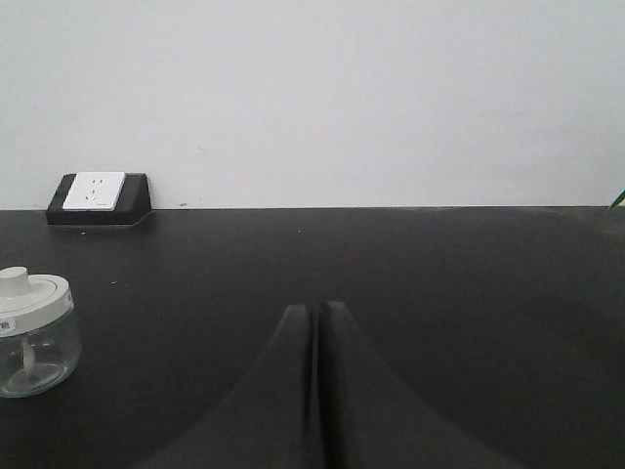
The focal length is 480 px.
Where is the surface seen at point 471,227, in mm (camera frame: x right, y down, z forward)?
(251, 12, 775)

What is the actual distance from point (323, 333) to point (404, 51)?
0.766 metres

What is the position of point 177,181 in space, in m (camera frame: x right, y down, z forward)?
(-0.249, -0.070, 0.884)

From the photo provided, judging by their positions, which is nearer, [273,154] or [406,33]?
[406,33]

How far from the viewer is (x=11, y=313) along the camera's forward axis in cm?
37.4

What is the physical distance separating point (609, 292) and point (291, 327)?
1.888 feet

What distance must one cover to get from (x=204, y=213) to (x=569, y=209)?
25.24 inches

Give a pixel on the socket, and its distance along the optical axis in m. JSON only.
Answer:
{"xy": [96, 196], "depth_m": 0.828}

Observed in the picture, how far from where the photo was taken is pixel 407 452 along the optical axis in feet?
0.208

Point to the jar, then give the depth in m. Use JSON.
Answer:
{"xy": [33, 333], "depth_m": 0.382}

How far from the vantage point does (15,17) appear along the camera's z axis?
79.2 centimetres

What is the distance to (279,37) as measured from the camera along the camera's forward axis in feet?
2.589

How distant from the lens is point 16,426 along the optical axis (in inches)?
14.40

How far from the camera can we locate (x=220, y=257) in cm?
67.2

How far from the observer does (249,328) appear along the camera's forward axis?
494 mm

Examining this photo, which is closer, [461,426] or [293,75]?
[461,426]

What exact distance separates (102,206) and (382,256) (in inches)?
18.75

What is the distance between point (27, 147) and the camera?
0.870 metres

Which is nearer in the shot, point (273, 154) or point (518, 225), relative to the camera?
point (518, 225)
